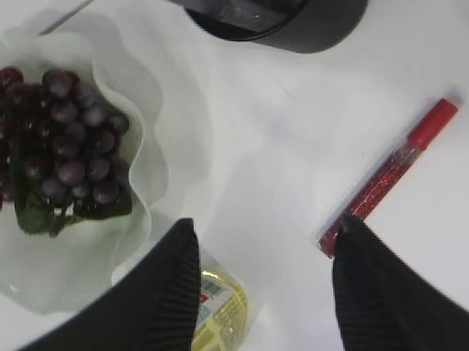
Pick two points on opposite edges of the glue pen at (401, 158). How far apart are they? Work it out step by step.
Physical span: about 12.8 cm
Edges: (322, 250), (451, 102)
Span in the image = sqrt((451 - 322)^2 + (250 - 102)^2) = 196 px
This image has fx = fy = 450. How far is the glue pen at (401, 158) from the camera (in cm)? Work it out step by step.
Depth = focal length * physical span / span in the image = 450 * 12.8 / 196 = 29.4 cm
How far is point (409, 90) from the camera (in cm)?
28.5
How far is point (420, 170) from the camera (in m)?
0.287
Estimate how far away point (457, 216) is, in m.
0.281
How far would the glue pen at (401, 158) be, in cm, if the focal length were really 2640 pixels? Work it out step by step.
Depth = focal length * physical span / span in the image = 2640 * 12.8 / 196 = 172.4 cm
